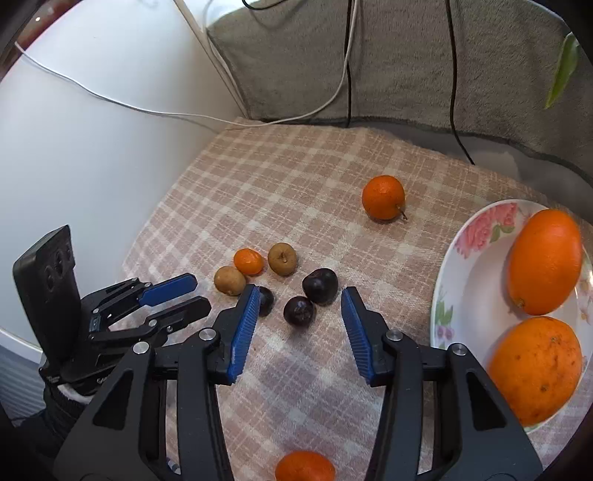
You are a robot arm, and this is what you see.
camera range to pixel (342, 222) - 0.203 metres
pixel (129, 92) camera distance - 0.215 metres
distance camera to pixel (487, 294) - 0.121 metres
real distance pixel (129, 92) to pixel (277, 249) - 0.318 metres
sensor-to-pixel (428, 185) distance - 0.192 metres
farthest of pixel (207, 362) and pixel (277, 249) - pixel (277, 249)
